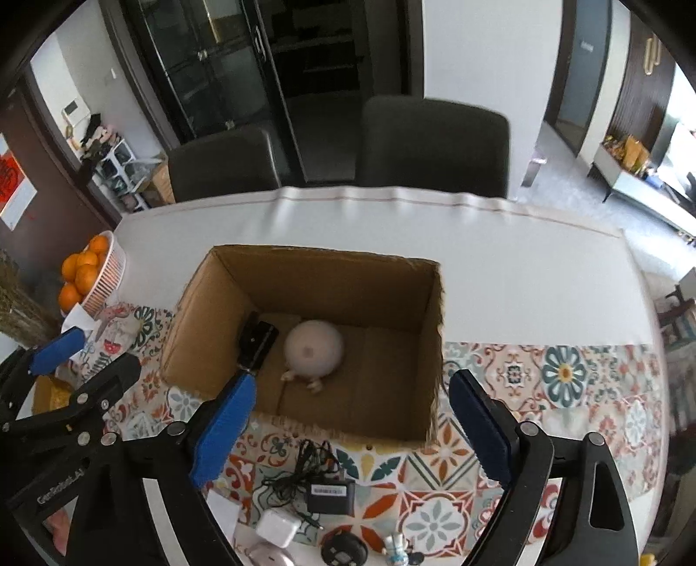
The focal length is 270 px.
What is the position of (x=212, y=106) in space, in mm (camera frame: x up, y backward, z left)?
(1138, -1113, 823)

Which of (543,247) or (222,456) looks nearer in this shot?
(222,456)

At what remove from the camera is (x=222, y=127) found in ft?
4.143

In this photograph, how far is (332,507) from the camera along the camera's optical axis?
0.749 feet

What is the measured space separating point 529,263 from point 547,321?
0.349 feet

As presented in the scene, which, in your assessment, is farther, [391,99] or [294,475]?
[391,99]

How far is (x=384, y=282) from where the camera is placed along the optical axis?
9.76 inches

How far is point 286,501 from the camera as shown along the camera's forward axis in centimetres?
25.5

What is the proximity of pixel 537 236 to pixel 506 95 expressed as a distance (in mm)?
964

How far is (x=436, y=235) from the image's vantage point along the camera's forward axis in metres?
0.418

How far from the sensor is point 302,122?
2154 millimetres

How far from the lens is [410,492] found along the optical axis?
250 millimetres

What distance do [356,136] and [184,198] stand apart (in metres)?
1.703

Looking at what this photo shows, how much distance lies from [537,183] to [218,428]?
2.205 meters

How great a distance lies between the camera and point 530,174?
134.6 centimetres

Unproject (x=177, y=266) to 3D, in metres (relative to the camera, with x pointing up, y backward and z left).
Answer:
(0.068, -0.463, 0.357)

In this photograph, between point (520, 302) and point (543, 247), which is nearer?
point (520, 302)

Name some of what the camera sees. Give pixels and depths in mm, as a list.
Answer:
- round pink toy (313, 348): 303 mm
- cardboard box (304, 278): 270 mm
